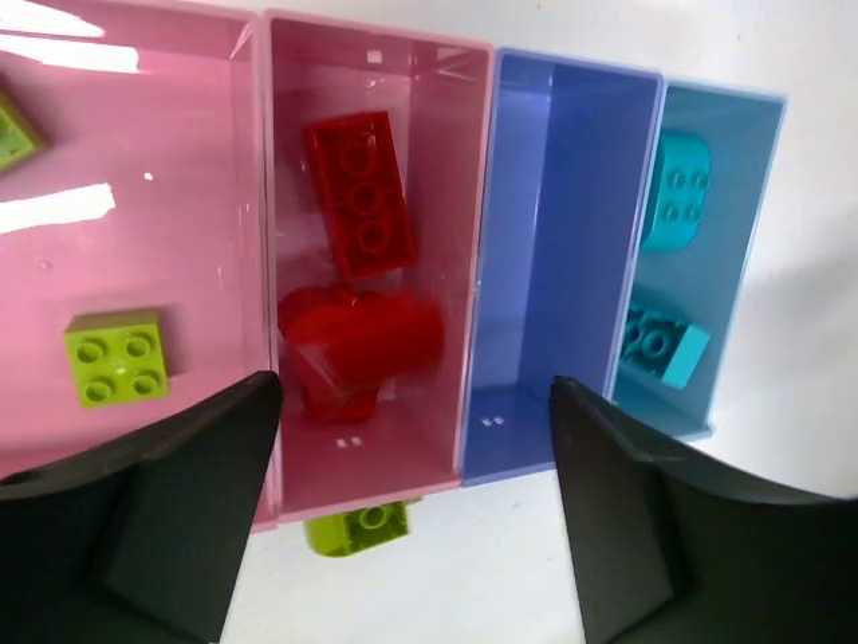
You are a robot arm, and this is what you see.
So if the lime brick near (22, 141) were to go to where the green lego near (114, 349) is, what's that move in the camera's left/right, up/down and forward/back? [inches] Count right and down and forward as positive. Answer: +0.6, +2.7, +1.1
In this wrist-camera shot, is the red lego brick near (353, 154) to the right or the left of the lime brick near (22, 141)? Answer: right
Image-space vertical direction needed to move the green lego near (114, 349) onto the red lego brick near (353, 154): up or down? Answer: up
